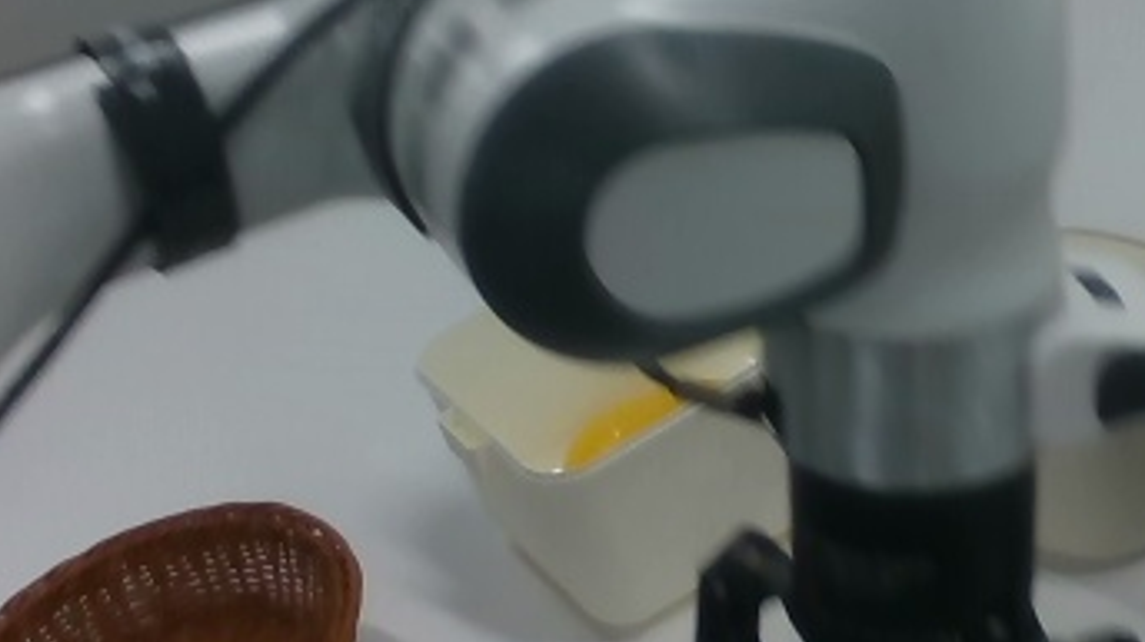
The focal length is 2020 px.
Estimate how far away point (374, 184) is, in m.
0.58
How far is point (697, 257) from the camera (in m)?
0.48
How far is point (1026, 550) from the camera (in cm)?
59.2
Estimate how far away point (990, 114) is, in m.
0.51
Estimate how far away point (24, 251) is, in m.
0.52
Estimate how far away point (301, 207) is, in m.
0.57
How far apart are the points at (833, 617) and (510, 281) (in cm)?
17.0
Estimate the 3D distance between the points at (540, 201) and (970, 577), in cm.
18.7
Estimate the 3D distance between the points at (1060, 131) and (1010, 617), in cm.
15.1
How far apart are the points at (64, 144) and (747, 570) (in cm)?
25.0
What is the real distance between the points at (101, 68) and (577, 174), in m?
0.15
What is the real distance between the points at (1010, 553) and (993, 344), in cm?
7.7
